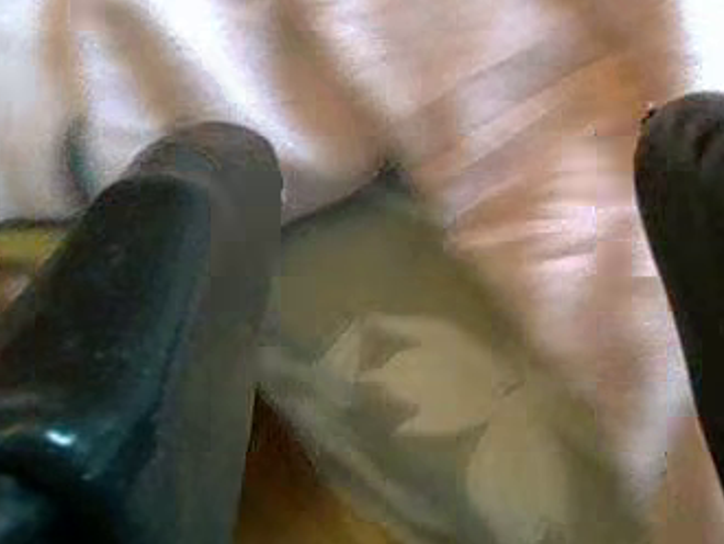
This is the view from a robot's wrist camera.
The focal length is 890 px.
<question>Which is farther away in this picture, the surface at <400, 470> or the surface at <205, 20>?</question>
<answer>surface at <400, 470></answer>
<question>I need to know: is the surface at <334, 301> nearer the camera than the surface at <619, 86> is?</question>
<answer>no</answer>
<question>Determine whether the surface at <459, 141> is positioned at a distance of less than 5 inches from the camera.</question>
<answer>no</answer>
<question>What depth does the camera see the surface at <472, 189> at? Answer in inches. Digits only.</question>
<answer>7.6</answer>
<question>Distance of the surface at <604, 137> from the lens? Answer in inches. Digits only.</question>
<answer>7.1</answer>
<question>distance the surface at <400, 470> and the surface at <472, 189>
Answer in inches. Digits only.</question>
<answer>3.8</answer>
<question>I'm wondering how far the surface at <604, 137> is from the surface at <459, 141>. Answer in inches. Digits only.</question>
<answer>1.3</answer>
